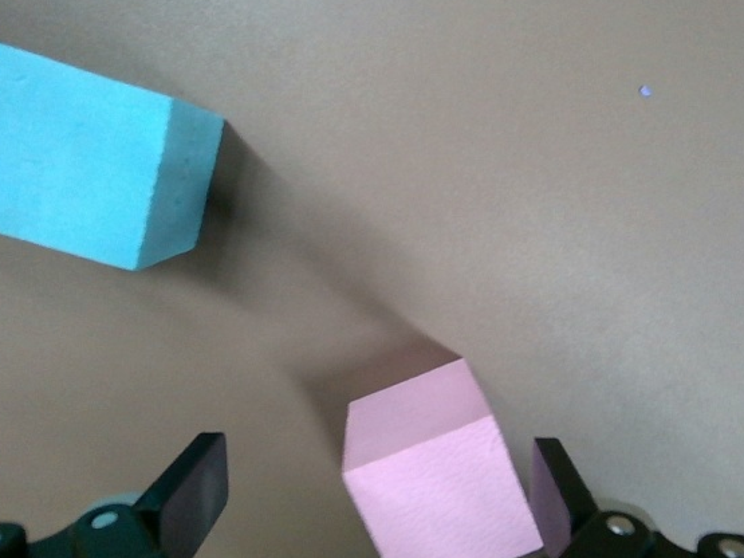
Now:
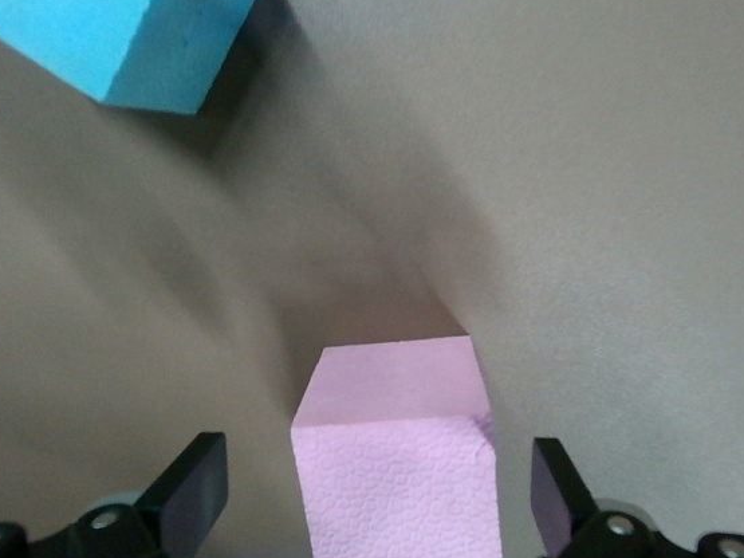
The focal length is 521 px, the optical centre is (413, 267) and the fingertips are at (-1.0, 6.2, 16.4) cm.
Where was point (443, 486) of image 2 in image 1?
[472, 483]
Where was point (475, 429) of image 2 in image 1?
[484, 432]
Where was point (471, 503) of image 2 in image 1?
[498, 491]
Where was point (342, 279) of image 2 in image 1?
[347, 341]
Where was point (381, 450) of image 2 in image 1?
[417, 469]
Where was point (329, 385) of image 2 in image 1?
[362, 431]
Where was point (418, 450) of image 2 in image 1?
[445, 461]
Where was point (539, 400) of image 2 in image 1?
[535, 393]
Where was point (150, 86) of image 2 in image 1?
[163, 243]
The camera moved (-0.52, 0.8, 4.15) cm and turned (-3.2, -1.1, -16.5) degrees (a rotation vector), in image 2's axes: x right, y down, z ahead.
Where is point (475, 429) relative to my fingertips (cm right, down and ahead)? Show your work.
Match in image 1: (484, 432)
Lens distortion: small
Without the rotation = (484, 432) rotated by (3.2, 1.1, 16.5) degrees = (448, 416)
Parallax in x = 448 - 475 = -27 px
Pixels from centre = 448 - 413 = 35 px
Depth = (focal length * move right - pixels from centre * move ahead) / parallax = (521 * (-0.52) - 35 * 4.15) / (-27) = (-270.92 - 145.25) / (-27) = -416.17 / (-27) = 15.4 cm
Right of the camera = (x - centre x) * depth / focal length = (475 - 413) * 15.4 / 521 = 1.8 cm
Down from the camera = (y - centre y) * depth / focal length = (429 - 267) * 15.4 / 521 = 4.8 cm
Offset = (right, down, depth) - fingertips = (1.8, 4.8, 15.4) - (-1.0, 6.2, 16.4) = (2.8, -1.4, -1.0) cm
Between the fingers? maybe
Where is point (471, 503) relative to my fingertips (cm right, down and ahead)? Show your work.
Match in image 1: (498, 491)
Lens distortion: small
Without the rotation = (498, 491) rotated by (3.2, 1.1, 16.5) degrees = (444, 474)
Parallax in y = 474 - 503 = -29 px
Pixels from centre = 474 - 267 = 207 px
Depth = (focal length * move down - pixels from centre * move ahead) / parallax = (521 * 0.8 - 207 * 4.15) / (-29) = (416.8 - 859.05) / (-29) = -442.25 / (-29) = 15.2 cm
Right of the camera = (x - centre x) * depth / focal length = (471 - 413) * 15.2 / 521 = 1.7 cm
Down from the camera = (y - centre y) * depth / focal length = (503 - 267) * 15.2 / 521 = 6.9 cm
Offset = (right, down, depth) - fingertips = (1.7, 6.9, 15.2) - (-1.0, 6.2, 16.4) = (2.7, 0.7, -1.2) cm
Between the fingers? maybe
